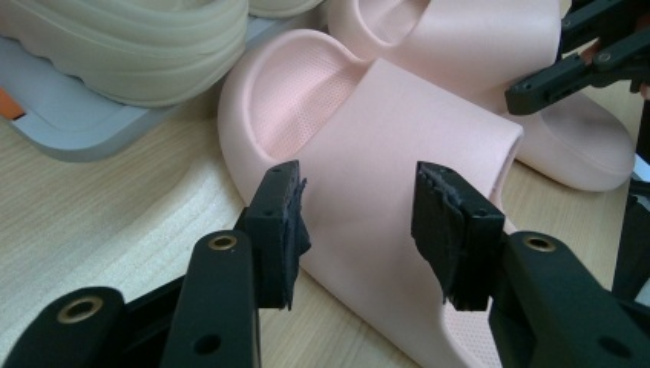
**What's the z-distance of the surface at x=69, y=200 from the camera in inches? Round it. Leave out the unit.**
6

**Tell which is farther away: the surface at x=57, y=170 or the surface at x=643, y=200.**
surface at x=643, y=200

**Tell me how far into the scene the surface at x=235, y=128 sits, measured from the camera. Measure in inches. Round it. Leave out the unit.**
6

**Which object, the surface at x=462, y=54 or the surface at x=19, y=184, has more distance to the camera?**
surface at x=462, y=54

